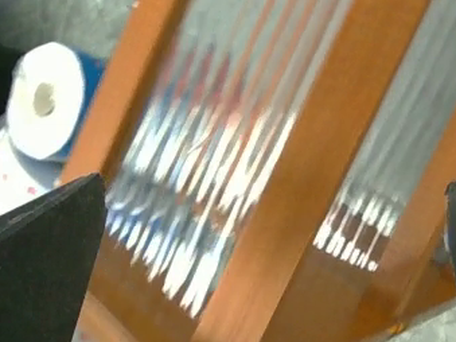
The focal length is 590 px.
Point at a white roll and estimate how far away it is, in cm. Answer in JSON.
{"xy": [58, 72], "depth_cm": 53.7}
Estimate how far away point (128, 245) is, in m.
0.209
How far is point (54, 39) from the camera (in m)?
0.712
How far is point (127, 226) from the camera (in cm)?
21.1
